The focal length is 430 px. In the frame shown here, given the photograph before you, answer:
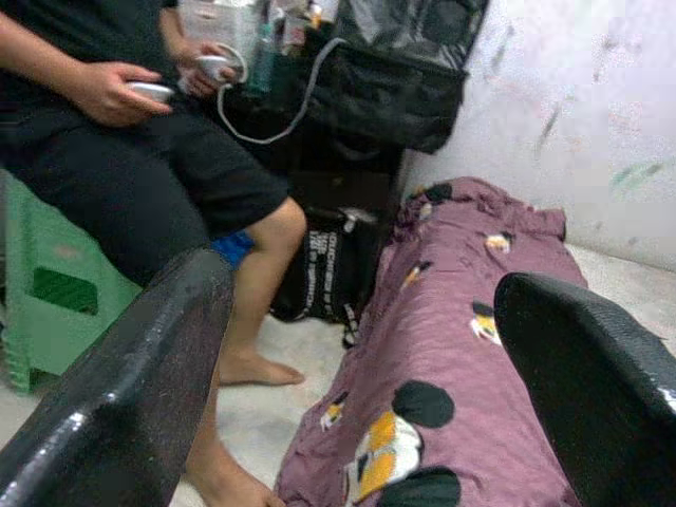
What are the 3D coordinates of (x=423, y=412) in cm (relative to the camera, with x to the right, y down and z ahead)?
(11.4, 21.6, 57.8)

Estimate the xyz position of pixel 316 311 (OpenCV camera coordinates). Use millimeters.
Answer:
(-69, 176, 1299)

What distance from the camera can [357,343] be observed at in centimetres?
123.4

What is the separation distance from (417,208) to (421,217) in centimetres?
7.4

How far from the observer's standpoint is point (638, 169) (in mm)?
1306

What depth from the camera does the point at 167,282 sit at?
79 millimetres

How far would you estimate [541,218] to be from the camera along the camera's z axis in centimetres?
132.3

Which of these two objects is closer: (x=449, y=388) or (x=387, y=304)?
(x=449, y=388)

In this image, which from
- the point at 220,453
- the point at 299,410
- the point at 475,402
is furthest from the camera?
the point at 299,410

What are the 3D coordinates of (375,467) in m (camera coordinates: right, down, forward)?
(0.046, 0.268, 0.532)

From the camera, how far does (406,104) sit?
100.8cm

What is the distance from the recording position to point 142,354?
0.061 m

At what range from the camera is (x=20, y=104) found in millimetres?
663

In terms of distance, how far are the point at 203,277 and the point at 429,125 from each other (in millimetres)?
1038

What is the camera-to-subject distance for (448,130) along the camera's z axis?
1084mm

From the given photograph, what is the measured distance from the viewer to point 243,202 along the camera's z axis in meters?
0.875

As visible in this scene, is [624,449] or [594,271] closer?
[624,449]

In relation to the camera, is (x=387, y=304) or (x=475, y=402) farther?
(x=387, y=304)

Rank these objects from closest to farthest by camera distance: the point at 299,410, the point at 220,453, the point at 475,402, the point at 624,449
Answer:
the point at 624,449 → the point at 475,402 → the point at 220,453 → the point at 299,410

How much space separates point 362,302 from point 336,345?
16.0 centimetres

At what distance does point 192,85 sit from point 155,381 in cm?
91.0

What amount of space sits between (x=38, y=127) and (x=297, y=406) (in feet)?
2.649

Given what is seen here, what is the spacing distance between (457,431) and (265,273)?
0.531 metres
